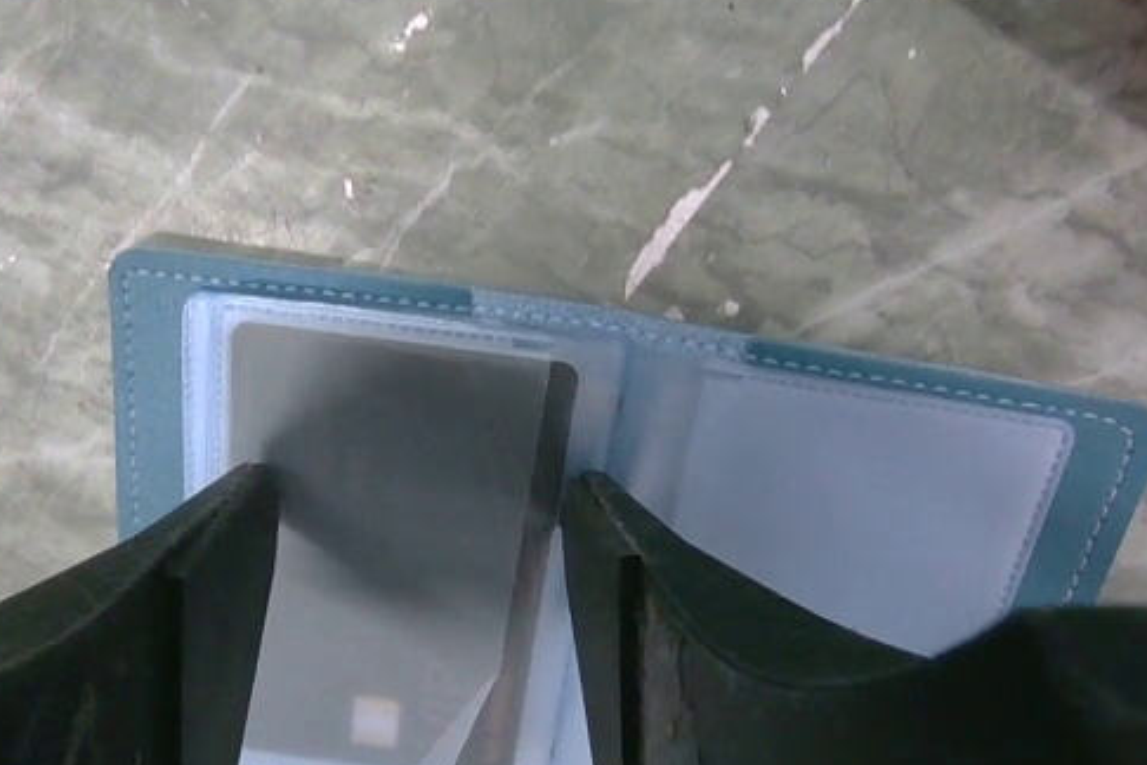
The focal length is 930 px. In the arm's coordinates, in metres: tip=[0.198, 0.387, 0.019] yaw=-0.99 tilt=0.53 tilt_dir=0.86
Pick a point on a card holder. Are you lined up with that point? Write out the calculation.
Card holder: pixel (916, 499)
Where the gripper would land: (441, 462)
Error right in the image ~ 0.077 m
Error up in the image ~ -0.003 m
Image right, in the arm's axes = (cos(yaw), sin(yaw)) = (cos(-0.99), sin(-0.99)) = (0.549, -0.836)
Image up, in the arm's axes = (-sin(yaw), cos(yaw)) = (0.836, 0.549)
Move = error right * image right + error up * image up = 0.077 * (0.549, -0.836) + (-0.003) * (0.836, 0.549) = (0.040, -0.066) m
Target = tip + move = (0.198, 0.387) + (0.040, -0.066) = (0.238, 0.321) m
Length of the move = sqrt(0.040**2 + (-0.066)**2) = 0.077 m
Lined up (within 0.02 m)? 0.077 >= 0.02, so no
